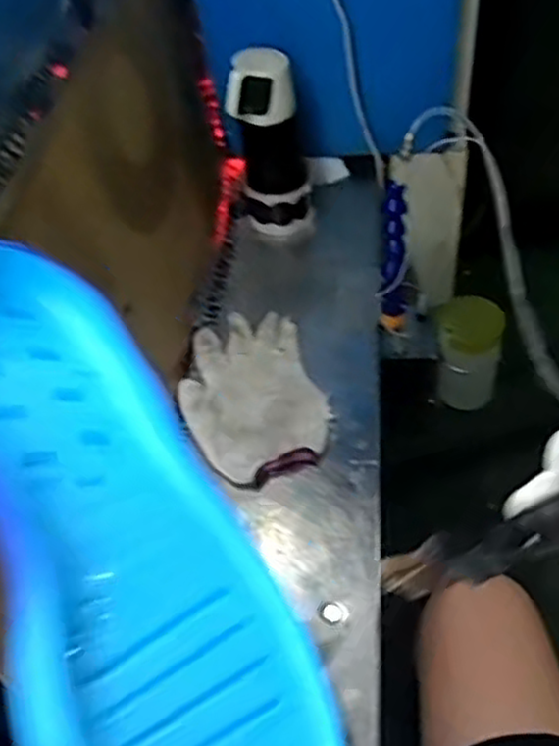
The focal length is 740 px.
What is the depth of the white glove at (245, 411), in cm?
74.9
